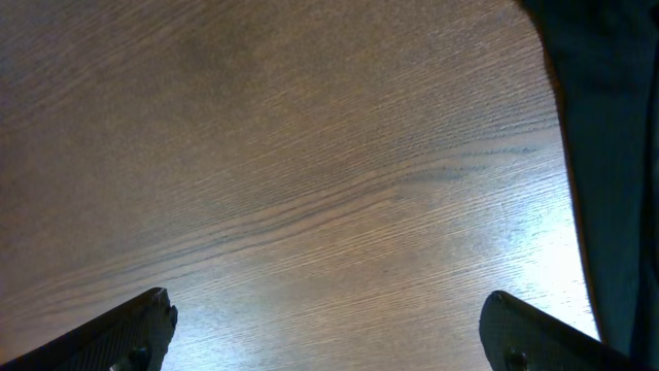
Is the spot at (230, 155) in front of the spot at (486, 26), as seen from the camera?
Answer:
no
Guess how far the spot at (133, 290) is from the lens. Reply in plain English.
Answer:
Roughly 31.8 centimeters.
What's the straight distance from the spot at (512, 18) over to the spot at (486, 26)? Reply in plain English.
Answer:
~1.5 centimeters
Could you work out the distance between the spot at (168, 209) and the spot at (412, 88)? Reply in plain English.
Answer:
My estimate is 22.2 centimeters.
Say which is more distant from the camera: the spot at (168, 209) or the spot at (530, 109). Reply in plain English.
Answer:
The spot at (168, 209) is more distant.
If you measured straight from the spot at (230, 155) to the spot at (133, 290) with a ruler, what would you get? Reply in plain English.
Answer:
I'd say 17.4 centimeters.
